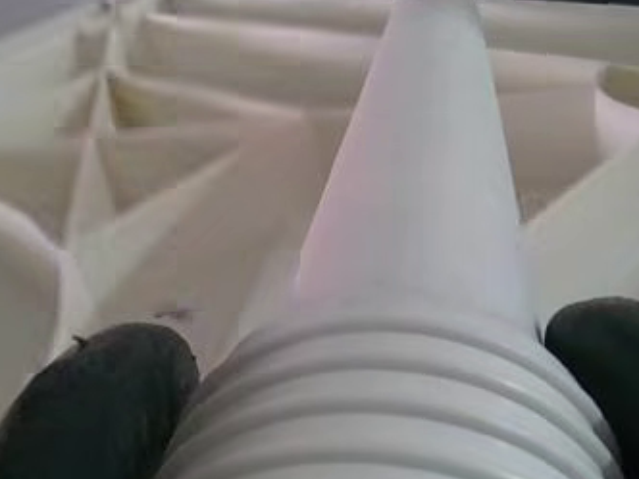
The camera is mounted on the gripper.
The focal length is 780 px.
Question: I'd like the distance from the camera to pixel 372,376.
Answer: 6.6 cm.

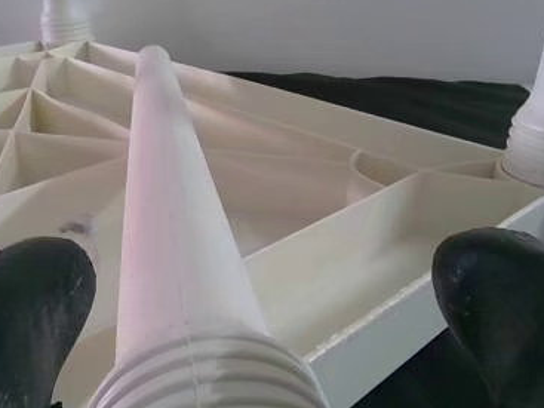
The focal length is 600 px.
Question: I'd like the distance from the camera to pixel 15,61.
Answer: 53.2 cm.

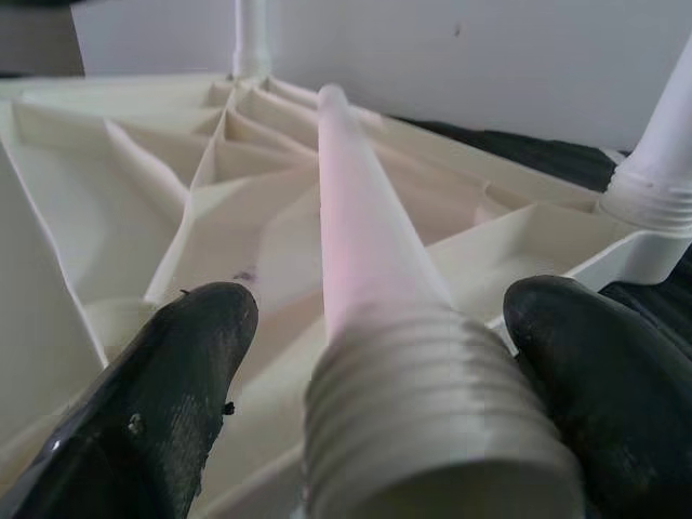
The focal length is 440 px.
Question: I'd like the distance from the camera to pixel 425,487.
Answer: 6.1 cm.

